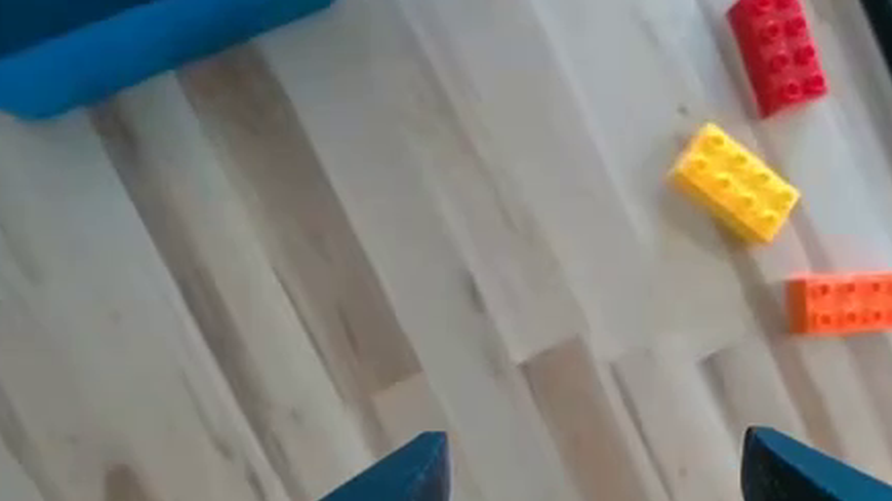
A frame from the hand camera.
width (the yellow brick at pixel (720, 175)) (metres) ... 0.035
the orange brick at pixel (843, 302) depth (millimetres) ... 366
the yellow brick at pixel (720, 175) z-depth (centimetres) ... 34.9
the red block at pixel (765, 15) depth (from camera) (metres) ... 0.357
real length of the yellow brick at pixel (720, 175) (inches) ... 2.6
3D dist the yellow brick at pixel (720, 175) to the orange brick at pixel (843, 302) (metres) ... 0.099
